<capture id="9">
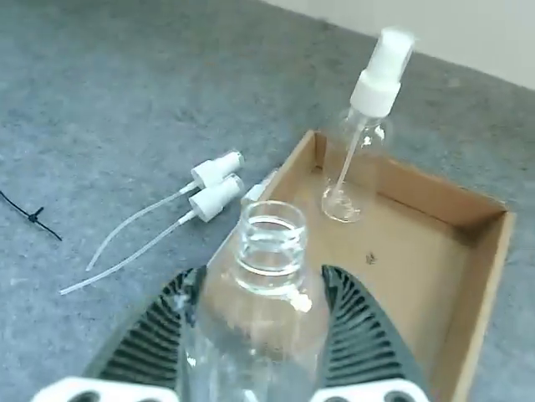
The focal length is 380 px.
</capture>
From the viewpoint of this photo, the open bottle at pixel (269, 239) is 104 mm away.
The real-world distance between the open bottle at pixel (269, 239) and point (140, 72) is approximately 353 mm.
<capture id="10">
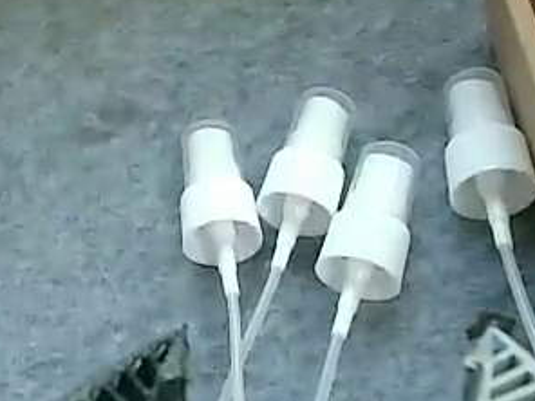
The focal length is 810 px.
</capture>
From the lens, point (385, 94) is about 265 mm away.
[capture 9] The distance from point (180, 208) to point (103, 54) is 225 mm.
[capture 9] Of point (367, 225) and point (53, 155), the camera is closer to point (367, 225).
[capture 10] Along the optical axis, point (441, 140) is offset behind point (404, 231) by 34 mm.
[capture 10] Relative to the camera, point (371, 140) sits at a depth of 256 mm.
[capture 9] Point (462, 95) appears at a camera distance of 368 mm.
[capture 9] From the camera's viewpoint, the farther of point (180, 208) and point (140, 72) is point (140, 72).
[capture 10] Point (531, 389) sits 110 mm from the camera.
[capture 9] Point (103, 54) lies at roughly 411 mm from the camera.
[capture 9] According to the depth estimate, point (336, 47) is 411 mm from the camera.
